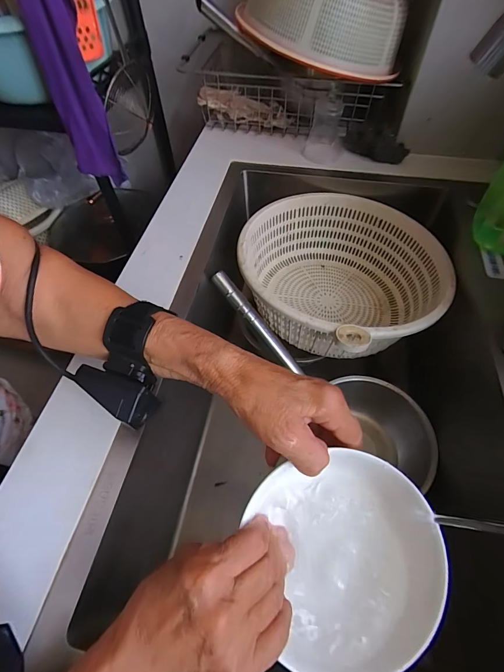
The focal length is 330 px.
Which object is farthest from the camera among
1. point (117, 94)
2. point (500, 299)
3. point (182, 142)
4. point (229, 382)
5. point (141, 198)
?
point (141, 198)

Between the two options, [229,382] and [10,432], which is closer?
[229,382]

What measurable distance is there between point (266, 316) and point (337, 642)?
373 millimetres

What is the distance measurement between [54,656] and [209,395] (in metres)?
0.346

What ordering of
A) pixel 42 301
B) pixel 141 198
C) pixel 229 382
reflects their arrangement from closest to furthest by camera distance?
pixel 229 382 < pixel 42 301 < pixel 141 198

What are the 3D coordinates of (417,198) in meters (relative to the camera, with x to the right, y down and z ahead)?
(0.298, -0.247, 0.602)

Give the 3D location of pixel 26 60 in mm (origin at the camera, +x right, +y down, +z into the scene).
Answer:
(-350, -427, 519)

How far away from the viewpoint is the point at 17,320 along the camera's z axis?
28.8cm

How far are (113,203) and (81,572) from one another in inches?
27.28

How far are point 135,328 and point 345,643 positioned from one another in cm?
26.6

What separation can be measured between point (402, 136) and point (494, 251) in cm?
28.7

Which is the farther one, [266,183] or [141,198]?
[141,198]

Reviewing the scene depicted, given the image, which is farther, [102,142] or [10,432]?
[102,142]

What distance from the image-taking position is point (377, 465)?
0.808ft

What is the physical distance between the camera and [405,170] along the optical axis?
58.5cm

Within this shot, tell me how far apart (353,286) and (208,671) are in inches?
21.88

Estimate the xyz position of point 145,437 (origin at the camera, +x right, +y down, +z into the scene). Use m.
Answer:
(-0.168, 0.160, 0.528)

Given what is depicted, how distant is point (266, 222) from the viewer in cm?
57.7

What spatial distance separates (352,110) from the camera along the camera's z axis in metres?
0.597

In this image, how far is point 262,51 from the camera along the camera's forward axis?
1.803ft

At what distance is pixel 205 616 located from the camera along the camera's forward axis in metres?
0.188

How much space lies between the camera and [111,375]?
272mm

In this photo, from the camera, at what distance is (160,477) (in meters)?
0.499
